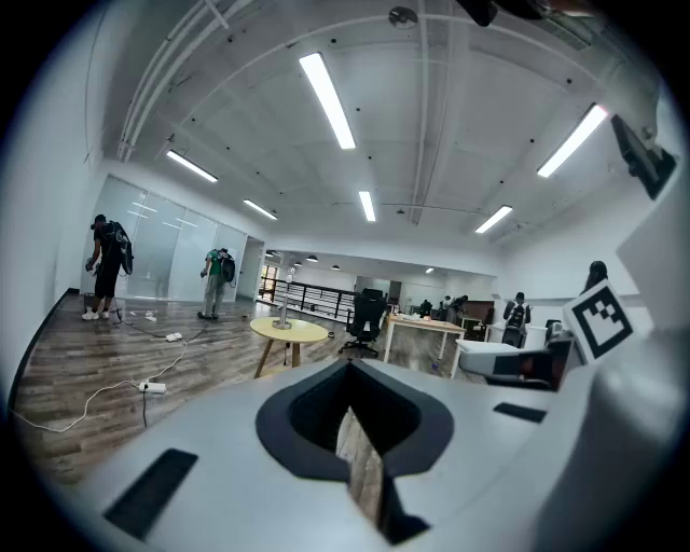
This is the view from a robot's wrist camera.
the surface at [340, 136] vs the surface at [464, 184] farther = the surface at [464, 184]
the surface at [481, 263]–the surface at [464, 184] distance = 2.6 m
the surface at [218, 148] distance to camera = 2.6 m
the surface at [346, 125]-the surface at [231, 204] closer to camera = the surface at [346, 125]
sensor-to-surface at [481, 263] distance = 4.1 m
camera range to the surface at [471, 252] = 4.2 m
